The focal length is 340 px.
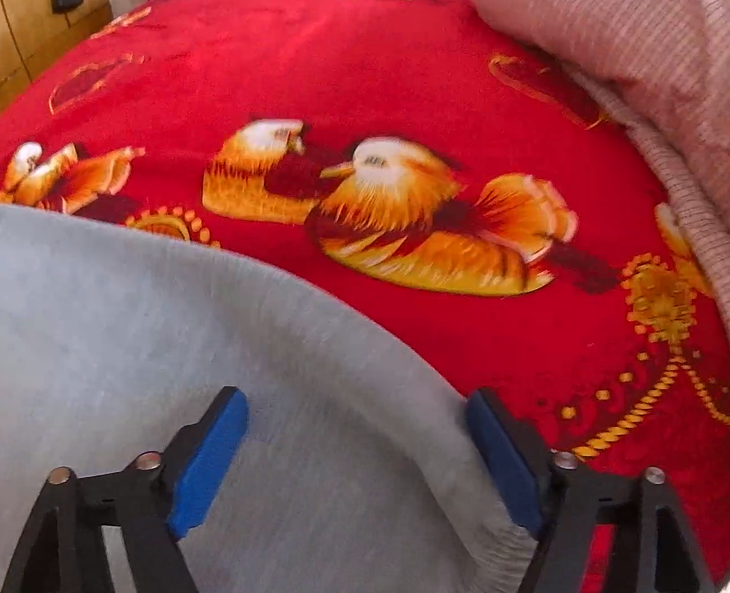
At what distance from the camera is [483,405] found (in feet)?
0.317

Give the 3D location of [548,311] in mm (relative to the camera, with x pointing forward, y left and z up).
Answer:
(147, -87, -7)

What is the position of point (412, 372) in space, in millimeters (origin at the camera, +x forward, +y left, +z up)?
(111, -16, -25)

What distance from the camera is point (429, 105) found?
0.222 meters

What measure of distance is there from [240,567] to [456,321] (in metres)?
0.131

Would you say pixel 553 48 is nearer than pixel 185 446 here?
No

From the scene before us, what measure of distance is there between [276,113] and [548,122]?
0.713 ft

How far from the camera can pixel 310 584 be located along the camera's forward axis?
89 mm

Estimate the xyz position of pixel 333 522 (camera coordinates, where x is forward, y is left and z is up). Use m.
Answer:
(0.100, 0.010, -0.077)

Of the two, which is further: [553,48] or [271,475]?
[553,48]

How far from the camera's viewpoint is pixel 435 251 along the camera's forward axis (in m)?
0.157

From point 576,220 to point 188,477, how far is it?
22.2 cm

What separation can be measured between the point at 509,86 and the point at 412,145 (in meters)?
0.163

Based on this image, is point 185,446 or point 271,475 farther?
point 271,475

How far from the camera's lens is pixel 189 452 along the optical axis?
7.3cm

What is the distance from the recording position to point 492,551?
8.3 centimetres

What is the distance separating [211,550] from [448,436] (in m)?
0.096

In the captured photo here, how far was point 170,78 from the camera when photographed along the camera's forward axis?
242 mm

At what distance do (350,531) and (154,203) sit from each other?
186mm

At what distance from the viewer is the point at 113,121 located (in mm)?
209

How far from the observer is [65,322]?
0.124m

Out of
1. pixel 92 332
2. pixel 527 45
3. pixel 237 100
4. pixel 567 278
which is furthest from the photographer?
pixel 527 45

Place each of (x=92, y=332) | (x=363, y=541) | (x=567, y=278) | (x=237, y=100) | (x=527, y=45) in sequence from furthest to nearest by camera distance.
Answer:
(x=527, y=45)
(x=237, y=100)
(x=567, y=278)
(x=92, y=332)
(x=363, y=541)
